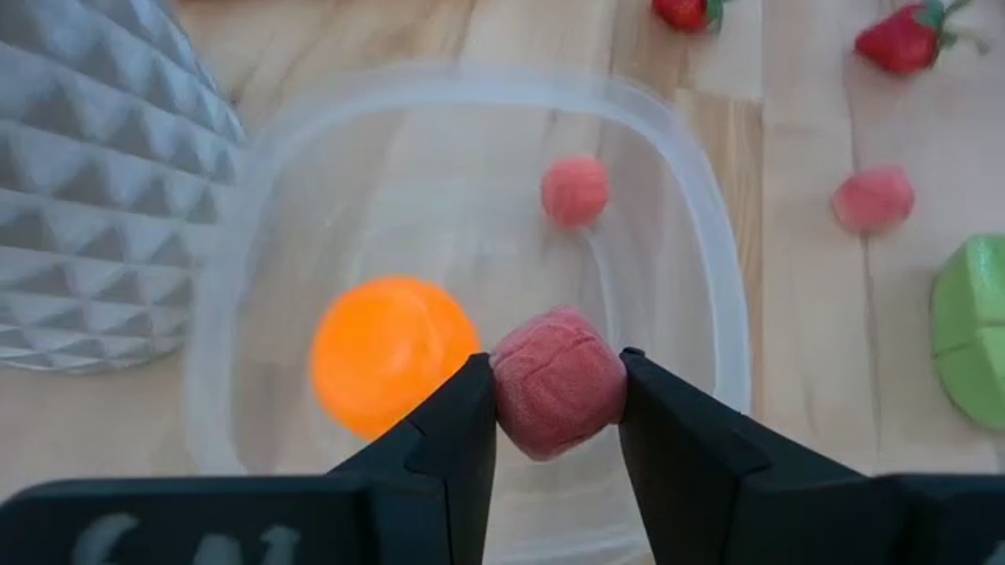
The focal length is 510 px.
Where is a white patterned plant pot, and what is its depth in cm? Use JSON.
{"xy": [87, 204], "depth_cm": 13.1}
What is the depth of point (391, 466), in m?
0.061
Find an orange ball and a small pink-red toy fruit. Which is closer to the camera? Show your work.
Orange ball: at (393, 353), depth ≈ 14.9 cm
Small pink-red toy fruit: at (559, 382), depth ≈ 9.2 cm
Compare the depths: 9.2 < 14.9
Answer: small pink-red toy fruit
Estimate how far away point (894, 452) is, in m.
0.190
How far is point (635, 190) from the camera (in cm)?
23.3
